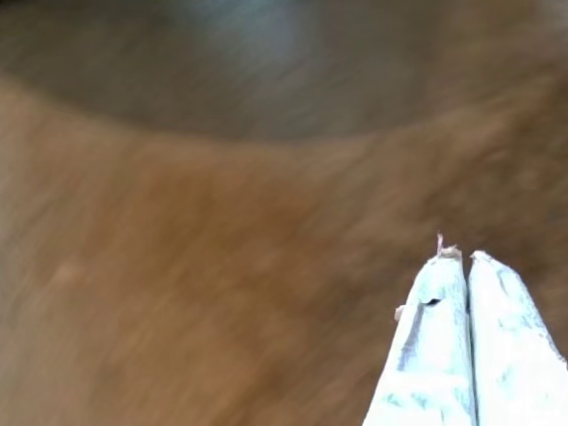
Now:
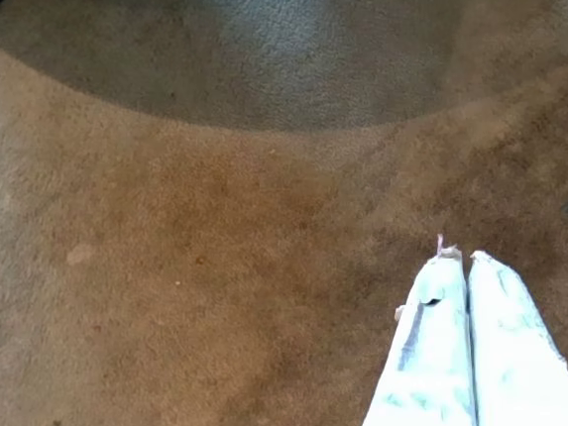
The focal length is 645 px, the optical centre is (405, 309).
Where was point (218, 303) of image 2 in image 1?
[206, 317]
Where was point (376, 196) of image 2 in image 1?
[361, 207]
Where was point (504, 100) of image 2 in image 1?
[487, 108]
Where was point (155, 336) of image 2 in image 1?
[143, 351]
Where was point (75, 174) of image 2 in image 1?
[60, 191]
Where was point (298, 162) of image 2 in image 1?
[283, 175]
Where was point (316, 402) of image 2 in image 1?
[306, 414]
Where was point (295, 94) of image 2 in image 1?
[279, 106]
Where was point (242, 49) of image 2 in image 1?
[224, 61]
